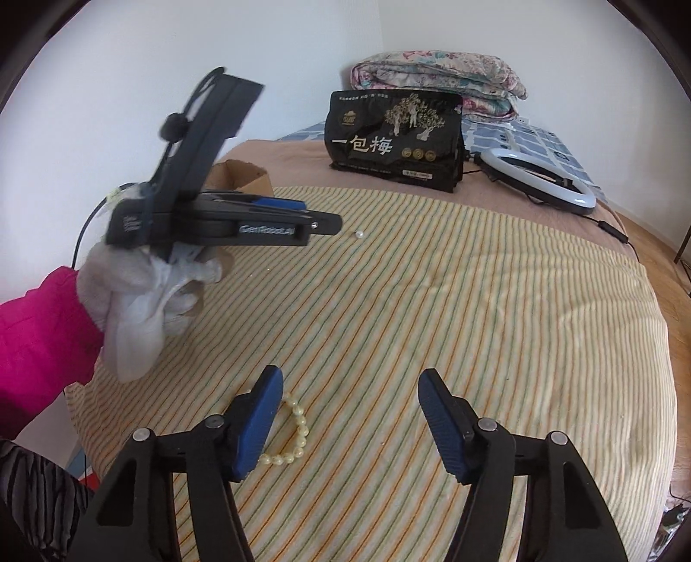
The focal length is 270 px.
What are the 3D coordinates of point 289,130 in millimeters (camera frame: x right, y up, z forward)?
(-208, 612, 799)

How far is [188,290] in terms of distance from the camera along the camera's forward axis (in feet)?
0.54

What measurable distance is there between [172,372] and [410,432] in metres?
0.20

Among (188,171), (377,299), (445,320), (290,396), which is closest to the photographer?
(188,171)

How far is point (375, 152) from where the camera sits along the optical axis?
0.38 metres

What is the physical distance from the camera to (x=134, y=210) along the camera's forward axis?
9.9 cm

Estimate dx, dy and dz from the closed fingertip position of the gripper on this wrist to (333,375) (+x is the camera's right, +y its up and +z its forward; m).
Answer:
(-0.011, -0.017, 0.057)

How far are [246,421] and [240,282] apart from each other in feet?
0.69

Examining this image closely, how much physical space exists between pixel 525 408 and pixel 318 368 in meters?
0.16

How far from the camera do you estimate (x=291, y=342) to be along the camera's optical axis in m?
0.21

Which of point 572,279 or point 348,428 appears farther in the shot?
point 572,279

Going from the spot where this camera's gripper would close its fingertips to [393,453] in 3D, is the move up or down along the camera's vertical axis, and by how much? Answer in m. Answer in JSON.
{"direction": "down", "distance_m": 0.059}

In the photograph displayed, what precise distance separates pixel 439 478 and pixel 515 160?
0.61 meters

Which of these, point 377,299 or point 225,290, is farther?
point 225,290

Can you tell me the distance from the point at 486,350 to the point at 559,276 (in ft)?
0.47

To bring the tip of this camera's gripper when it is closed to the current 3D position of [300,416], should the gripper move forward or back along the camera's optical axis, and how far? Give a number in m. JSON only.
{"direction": "forward", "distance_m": 0.036}

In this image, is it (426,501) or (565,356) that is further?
(565,356)

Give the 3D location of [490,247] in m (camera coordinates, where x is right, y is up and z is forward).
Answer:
(0.156, 0.057, 0.257)

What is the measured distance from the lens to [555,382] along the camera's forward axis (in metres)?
0.15

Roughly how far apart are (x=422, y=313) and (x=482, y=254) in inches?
4.20

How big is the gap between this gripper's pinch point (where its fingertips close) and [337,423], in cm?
5.5

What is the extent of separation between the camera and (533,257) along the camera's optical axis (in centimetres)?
23.8

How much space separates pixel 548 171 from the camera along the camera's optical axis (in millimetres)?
410

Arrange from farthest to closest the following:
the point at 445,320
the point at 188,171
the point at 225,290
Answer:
the point at 225,290 > the point at 445,320 > the point at 188,171

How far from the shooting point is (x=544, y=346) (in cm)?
17.3

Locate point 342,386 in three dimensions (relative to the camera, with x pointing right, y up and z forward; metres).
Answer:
(-0.003, -0.060, 0.180)

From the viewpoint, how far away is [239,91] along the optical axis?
102mm
